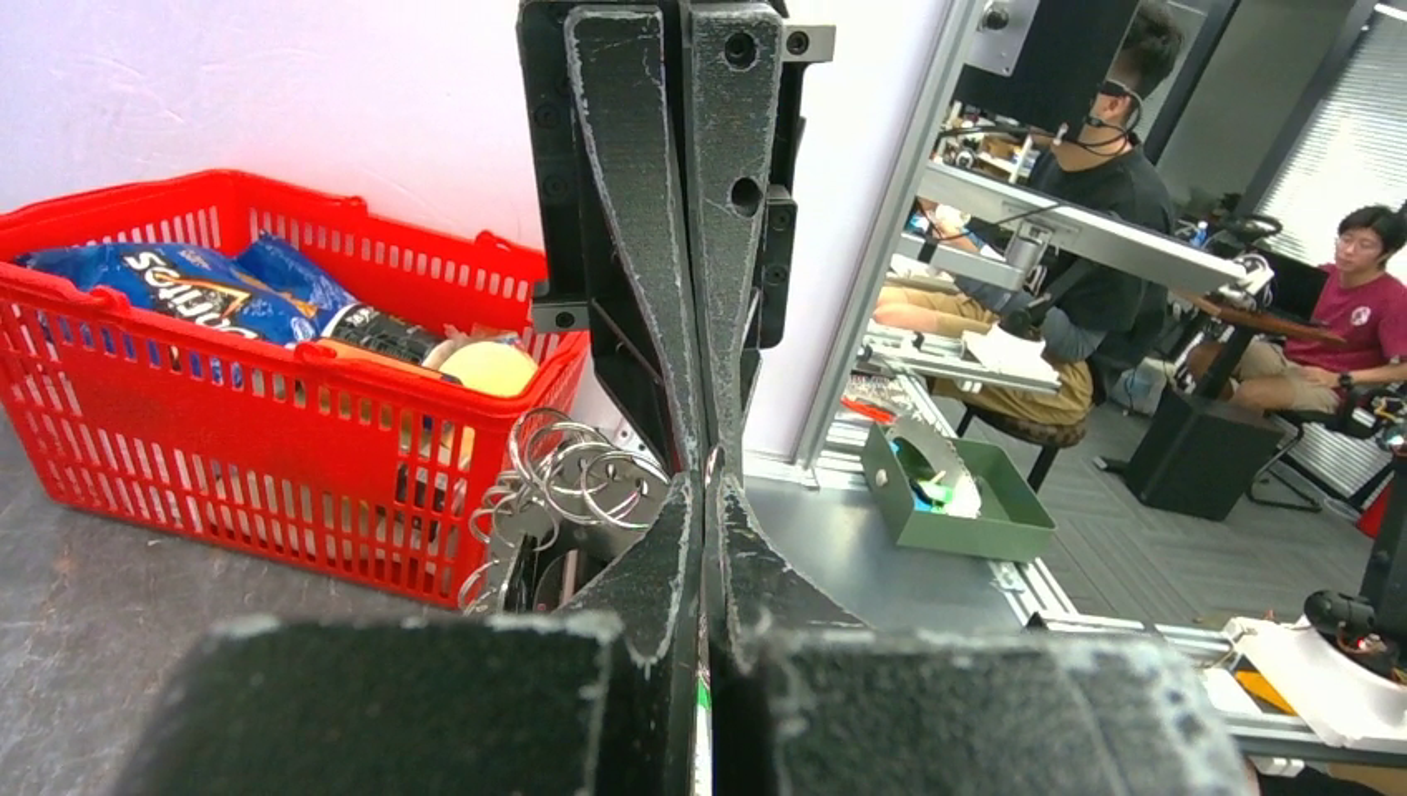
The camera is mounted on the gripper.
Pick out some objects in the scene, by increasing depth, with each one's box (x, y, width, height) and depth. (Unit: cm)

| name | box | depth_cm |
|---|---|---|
| red plastic basket | [0, 171, 587, 436] | 54.2 |
| blue snack bag | [18, 244, 301, 103] | 63.2 |
| blue snack bag | [236, 232, 121, 100] | 74.0 |
| black monitor | [954, 0, 186, 133] | 85.0 |
| green plastic tray | [861, 425, 194, 137] | 85.7 |
| black stool | [956, 405, 131, 88] | 167.6 |
| black monitor | [1259, 250, 68, 72] | 282.7 |
| black box | [1125, 391, 159, 130] | 286.6 |

